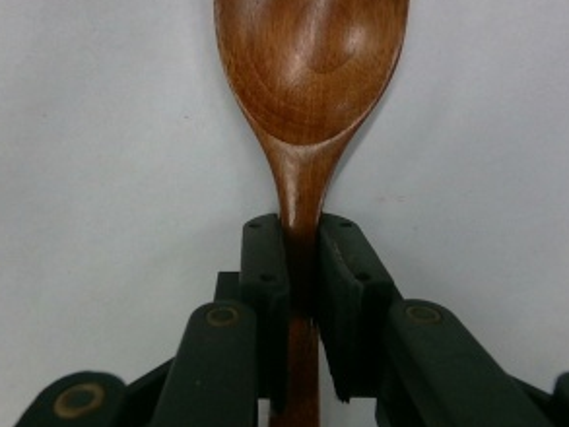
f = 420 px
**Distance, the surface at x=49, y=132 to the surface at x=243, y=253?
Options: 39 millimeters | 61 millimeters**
61 millimeters

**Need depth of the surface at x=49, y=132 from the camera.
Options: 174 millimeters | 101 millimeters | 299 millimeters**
101 millimeters

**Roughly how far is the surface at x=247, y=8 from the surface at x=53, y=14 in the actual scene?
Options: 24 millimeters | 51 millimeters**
51 millimeters

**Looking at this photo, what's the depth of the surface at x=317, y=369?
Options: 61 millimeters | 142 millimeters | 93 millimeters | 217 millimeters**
93 millimeters

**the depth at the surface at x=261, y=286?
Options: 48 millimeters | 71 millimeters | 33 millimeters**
71 millimeters

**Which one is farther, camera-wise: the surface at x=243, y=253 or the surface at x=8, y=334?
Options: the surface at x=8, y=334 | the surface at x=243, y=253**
the surface at x=8, y=334

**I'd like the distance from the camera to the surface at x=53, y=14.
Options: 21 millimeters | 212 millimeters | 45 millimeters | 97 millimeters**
97 millimeters

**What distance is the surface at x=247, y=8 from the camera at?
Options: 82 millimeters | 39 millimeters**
82 millimeters

